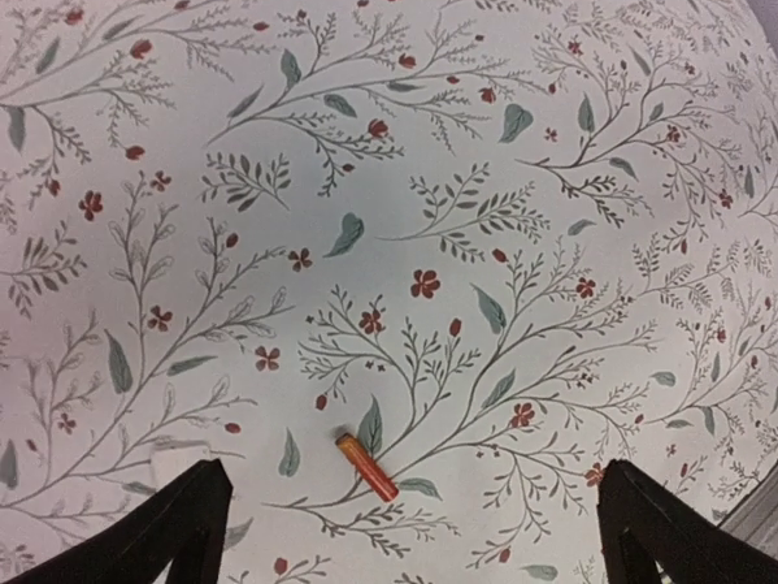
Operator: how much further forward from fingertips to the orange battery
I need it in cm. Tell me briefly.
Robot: Looks like 9.2 centimetres.
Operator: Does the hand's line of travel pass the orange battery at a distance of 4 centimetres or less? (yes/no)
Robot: no
